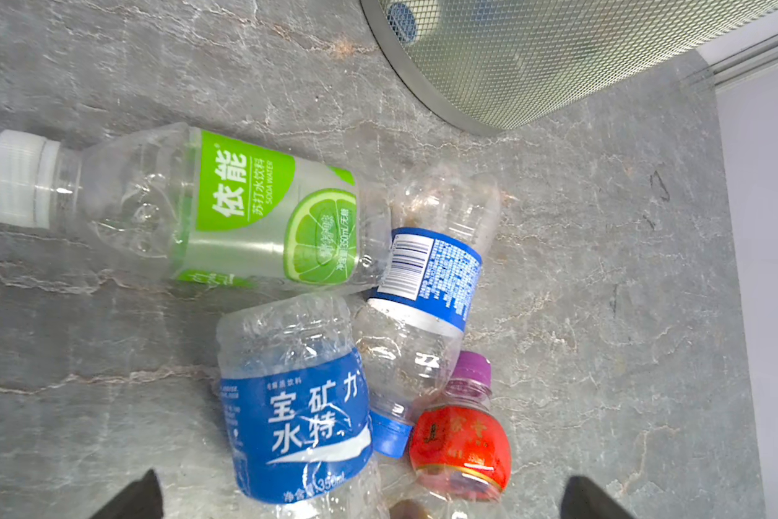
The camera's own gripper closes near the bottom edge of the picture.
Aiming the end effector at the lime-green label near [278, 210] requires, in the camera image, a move up.
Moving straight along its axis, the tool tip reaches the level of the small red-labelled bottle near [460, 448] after 0.101 m.
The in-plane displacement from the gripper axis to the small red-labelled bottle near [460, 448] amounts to 0.062 m to the right and 0.097 m down.
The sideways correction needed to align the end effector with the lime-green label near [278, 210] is 0.029 m to the left.
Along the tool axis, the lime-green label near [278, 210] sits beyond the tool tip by 0.109 m.
